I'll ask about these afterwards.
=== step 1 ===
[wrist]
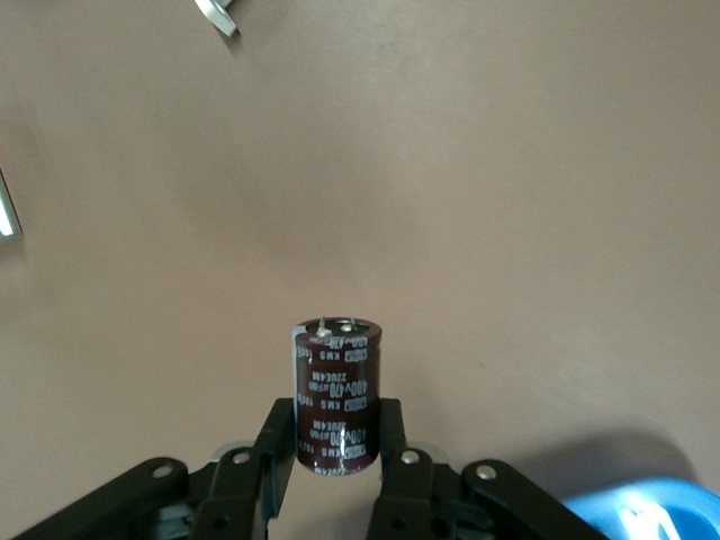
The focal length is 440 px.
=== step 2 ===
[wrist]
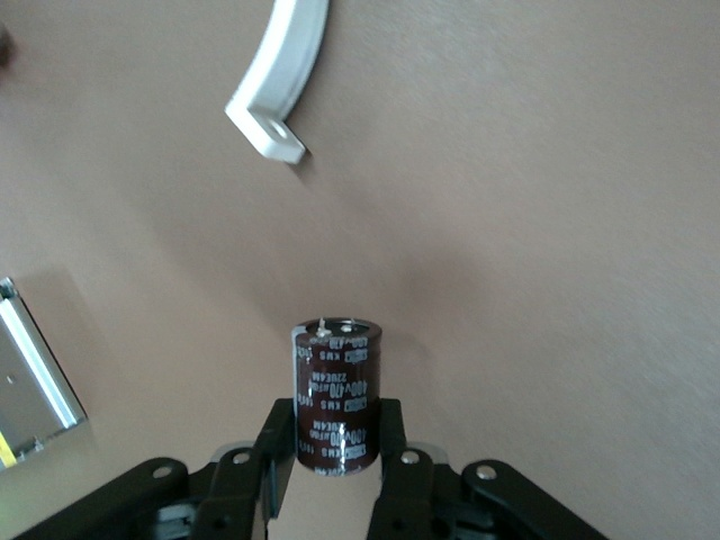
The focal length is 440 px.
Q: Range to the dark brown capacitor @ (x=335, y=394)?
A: 13.5 cm
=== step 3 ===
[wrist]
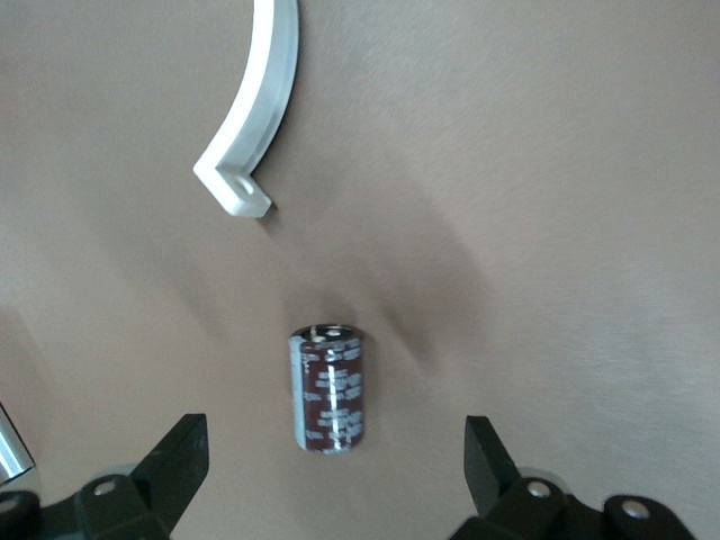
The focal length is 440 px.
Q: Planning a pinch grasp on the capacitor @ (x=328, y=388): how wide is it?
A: 2.8 cm
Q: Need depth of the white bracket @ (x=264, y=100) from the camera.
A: 16.3 cm
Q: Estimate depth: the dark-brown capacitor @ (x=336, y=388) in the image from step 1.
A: 13.4 cm
